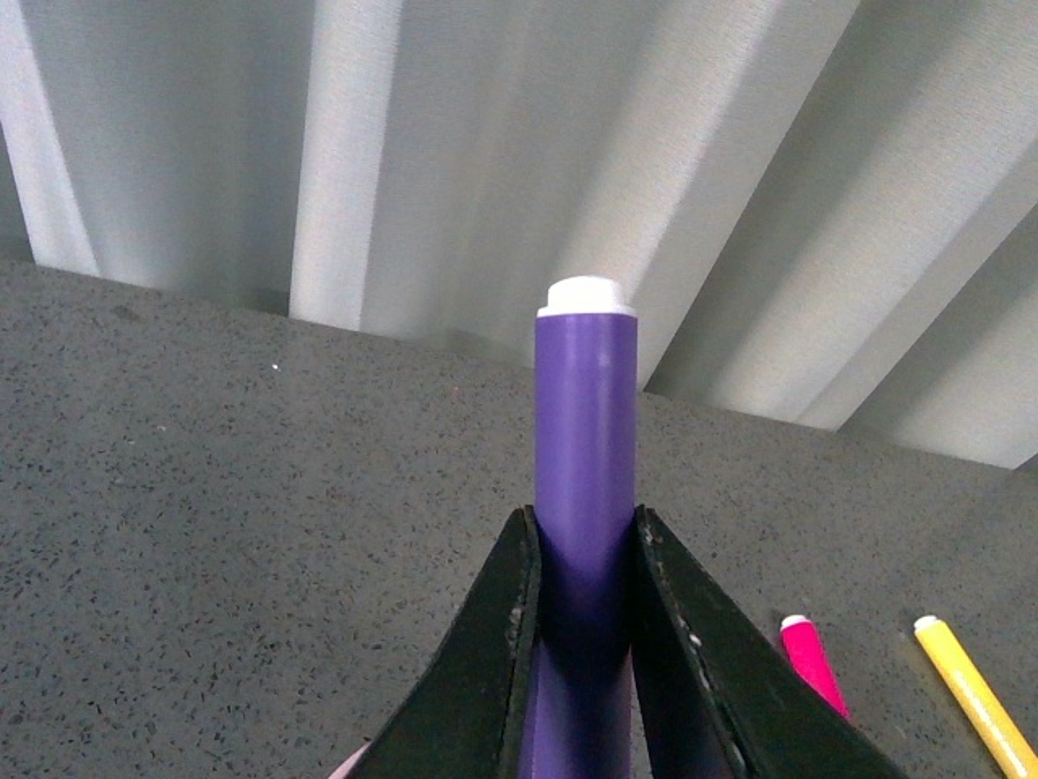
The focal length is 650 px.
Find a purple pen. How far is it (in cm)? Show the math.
Location: (586, 364)
Endpoints: (539, 526), (630, 529)
Span in the image = sqrt((630 - 539)**2 + (529 - 526)**2) = 91 px
Real span ~ 1.3 cm
Distance from the camera = focal length * real span / span in the image = 650 * 1.3 / 91 = 9.3 cm
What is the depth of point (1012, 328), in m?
0.44
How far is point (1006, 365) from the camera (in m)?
0.46
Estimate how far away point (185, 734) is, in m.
0.21
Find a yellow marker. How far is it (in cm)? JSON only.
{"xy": [957, 669], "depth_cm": 32.8}
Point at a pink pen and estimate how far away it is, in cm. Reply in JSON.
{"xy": [802, 641], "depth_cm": 30.7}
